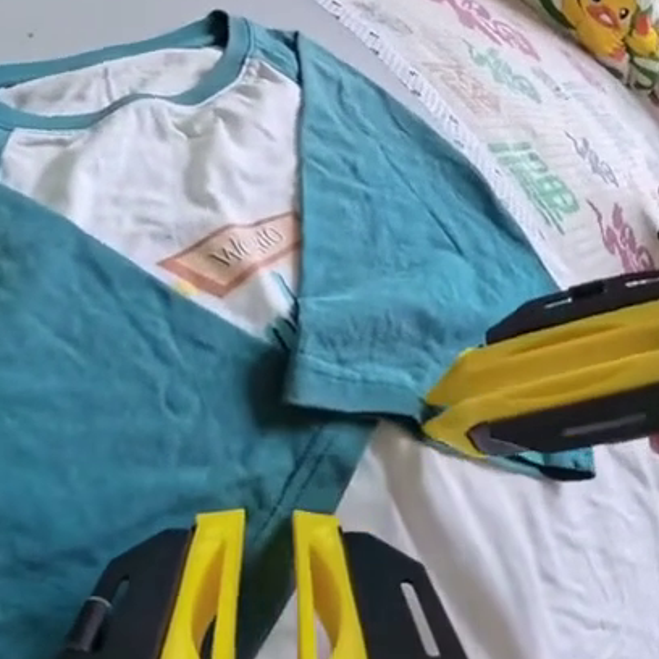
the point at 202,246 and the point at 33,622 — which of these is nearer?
the point at 33,622

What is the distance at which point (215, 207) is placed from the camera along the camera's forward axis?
241 mm

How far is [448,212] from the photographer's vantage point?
31.8cm

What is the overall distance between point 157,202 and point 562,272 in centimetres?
32.4

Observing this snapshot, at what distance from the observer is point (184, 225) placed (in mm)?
229

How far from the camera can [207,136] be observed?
0.264 metres

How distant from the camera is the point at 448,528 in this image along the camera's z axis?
20.6 centimetres

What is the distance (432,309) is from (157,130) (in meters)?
0.187

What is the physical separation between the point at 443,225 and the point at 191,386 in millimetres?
202

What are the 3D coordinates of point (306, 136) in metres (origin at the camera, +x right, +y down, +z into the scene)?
(-0.012, -0.127, 0.296)

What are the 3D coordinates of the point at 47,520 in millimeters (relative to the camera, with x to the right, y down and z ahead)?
(-108, 66, 140)

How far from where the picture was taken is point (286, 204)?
26.2 centimetres

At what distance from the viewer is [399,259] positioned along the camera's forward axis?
0.897 feet

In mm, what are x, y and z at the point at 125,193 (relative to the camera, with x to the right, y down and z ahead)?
(-101, -77, 226)

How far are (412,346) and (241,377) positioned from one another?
0.313 feet

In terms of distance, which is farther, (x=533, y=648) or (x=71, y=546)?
(x=533, y=648)

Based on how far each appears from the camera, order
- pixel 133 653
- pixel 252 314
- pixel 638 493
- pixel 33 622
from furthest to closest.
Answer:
pixel 638 493, pixel 252 314, pixel 33 622, pixel 133 653

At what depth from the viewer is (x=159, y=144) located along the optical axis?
0.817 ft

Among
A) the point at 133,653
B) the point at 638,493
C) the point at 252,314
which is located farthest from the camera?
the point at 638,493

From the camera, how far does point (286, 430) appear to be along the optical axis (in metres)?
0.196

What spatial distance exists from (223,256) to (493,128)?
0.360 m

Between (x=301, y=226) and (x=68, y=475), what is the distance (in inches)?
6.90

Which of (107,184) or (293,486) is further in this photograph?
(107,184)
